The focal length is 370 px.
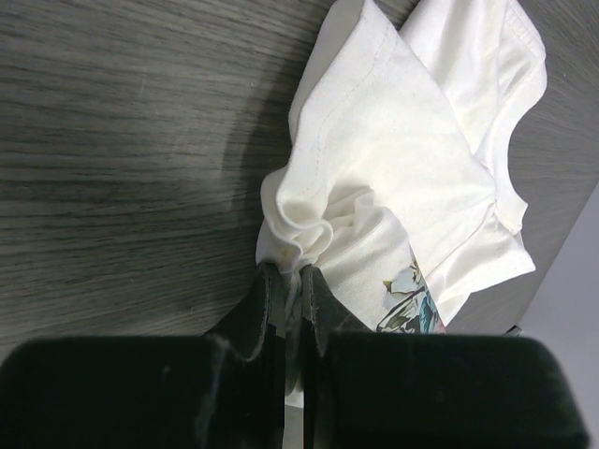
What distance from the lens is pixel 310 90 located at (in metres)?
0.129

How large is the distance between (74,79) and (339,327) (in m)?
0.085

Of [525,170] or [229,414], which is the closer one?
[229,414]

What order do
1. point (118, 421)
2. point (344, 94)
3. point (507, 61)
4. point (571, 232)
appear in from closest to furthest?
1. point (118, 421)
2. point (344, 94)
3. point (507, 61)
4. point (571, 232)

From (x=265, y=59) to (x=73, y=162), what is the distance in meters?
0.064

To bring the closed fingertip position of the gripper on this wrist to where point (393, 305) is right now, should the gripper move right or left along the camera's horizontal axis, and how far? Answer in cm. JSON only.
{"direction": "right", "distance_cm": 4.3}

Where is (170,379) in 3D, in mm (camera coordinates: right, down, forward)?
(-11, 13, 32)

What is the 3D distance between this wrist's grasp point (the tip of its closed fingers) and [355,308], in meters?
0.030

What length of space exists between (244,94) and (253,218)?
0.152 feet

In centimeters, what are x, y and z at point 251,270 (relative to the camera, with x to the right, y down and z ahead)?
(-2.1, 1.9, 15.4)

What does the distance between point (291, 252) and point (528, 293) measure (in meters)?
0.653

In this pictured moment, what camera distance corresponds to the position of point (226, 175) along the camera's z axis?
126 millimetres

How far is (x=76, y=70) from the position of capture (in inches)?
3.36

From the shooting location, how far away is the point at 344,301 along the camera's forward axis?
148 millimetres

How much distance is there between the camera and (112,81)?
0.300ft

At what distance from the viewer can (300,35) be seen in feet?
0.395

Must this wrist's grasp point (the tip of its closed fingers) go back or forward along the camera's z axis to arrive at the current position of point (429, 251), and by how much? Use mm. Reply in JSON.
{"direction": "forward", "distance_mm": 98}

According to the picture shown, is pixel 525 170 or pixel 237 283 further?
pixel 525 170

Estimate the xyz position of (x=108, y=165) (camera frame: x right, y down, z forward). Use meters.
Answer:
(-0.052, -0.017, 0.099)

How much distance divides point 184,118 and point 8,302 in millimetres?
69

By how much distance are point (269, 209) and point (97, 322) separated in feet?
0.222

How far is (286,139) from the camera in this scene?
0.136 m

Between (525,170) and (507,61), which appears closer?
(507,61)

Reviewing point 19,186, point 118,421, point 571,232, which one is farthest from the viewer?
point 571,232

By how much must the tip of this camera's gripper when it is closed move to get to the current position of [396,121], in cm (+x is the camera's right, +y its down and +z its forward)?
(4.7, -6.6, 1.8)

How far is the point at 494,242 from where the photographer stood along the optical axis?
29.1 cm

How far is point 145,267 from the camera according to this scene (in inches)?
4.74
